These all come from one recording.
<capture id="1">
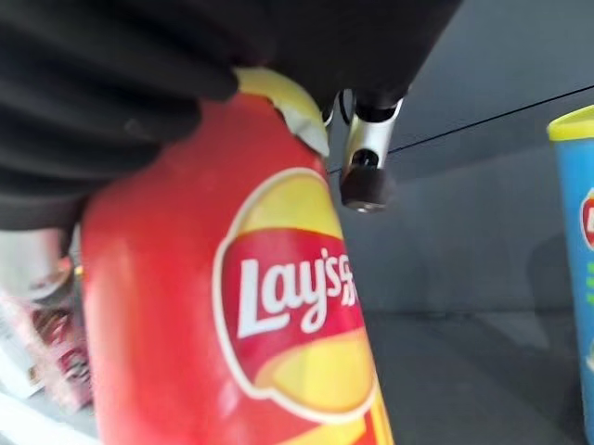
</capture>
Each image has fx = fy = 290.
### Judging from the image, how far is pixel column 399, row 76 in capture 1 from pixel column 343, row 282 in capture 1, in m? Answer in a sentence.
Pixel column 343, row 282 in capture 1 lies at a distance from pixel column 399, row 76 in capture 1 of about 0.054 meters.

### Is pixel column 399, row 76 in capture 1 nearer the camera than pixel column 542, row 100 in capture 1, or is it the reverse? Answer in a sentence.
In the comparison between pixel column 399, row 76 in capture 1 and pixel column 542, row 100 in capture 1, the closer to the camera is pixel column 399, row 76 in capture 1.

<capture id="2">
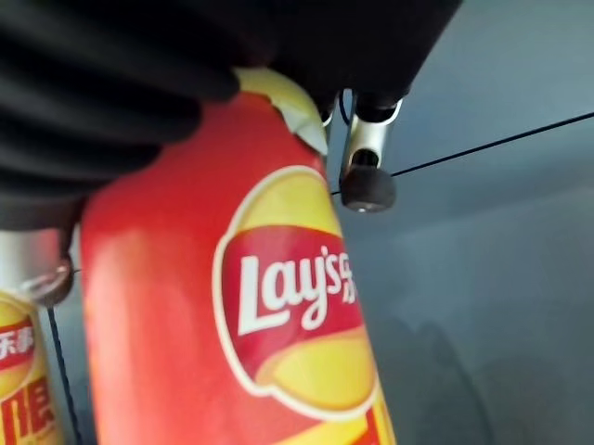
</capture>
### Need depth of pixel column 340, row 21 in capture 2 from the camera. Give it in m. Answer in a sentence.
The range from the camera to pixel column 340, row 21 in capture 2 is 0.058 meters.

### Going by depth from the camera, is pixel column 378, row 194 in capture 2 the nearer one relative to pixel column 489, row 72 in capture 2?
yep

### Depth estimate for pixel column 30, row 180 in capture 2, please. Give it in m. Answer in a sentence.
The estimated depth of pixel column 30, row 180 in capture 2 from the camera is 0.049 meters.

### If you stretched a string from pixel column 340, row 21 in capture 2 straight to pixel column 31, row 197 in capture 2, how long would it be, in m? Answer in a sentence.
The distance of pixel column 340, row 21 in capture 2 from pixel column 31, row 197 in capture 2 is about 0.066 meters.

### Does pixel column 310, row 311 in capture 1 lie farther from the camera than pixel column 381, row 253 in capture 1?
nope

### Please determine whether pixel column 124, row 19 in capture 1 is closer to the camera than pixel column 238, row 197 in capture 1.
yep

